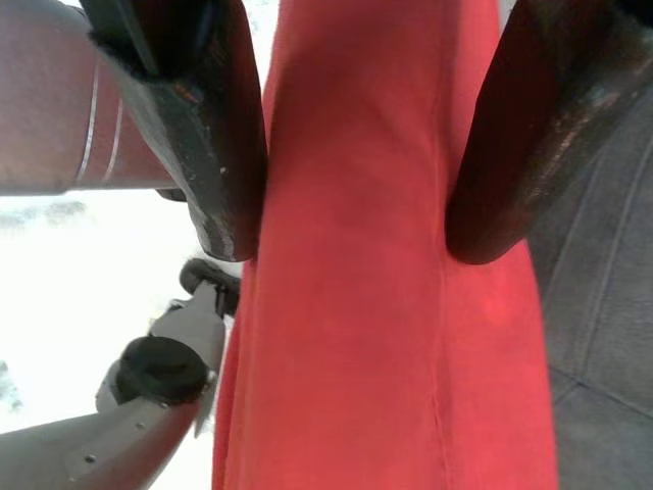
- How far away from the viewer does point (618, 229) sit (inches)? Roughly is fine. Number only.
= 13
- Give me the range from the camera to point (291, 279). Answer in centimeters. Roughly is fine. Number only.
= 7
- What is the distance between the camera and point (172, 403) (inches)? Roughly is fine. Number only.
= 14
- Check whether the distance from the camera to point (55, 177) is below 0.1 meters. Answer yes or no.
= no
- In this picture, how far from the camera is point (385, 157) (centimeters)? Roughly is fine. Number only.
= 8
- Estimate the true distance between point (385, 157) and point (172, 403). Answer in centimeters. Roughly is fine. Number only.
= 35
